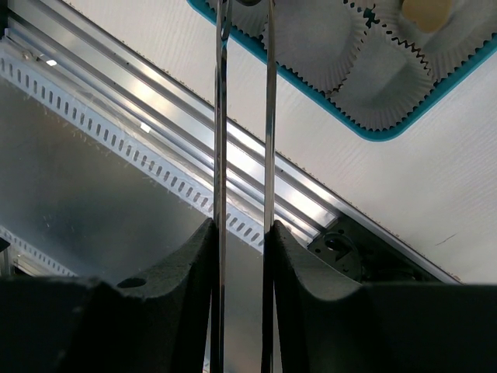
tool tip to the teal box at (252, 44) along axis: 13.1 centimeters
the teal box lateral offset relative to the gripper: right 0.4 centimeters
